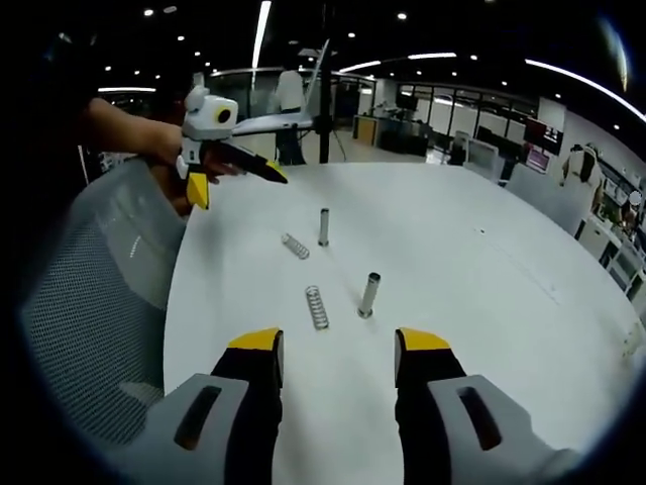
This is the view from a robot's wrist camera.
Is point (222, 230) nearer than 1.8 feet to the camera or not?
Yes

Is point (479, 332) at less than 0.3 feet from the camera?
No

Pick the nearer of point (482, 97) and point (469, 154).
Point (469, 154)

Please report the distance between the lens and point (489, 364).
~0.5 feet

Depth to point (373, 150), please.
~14.6 feet

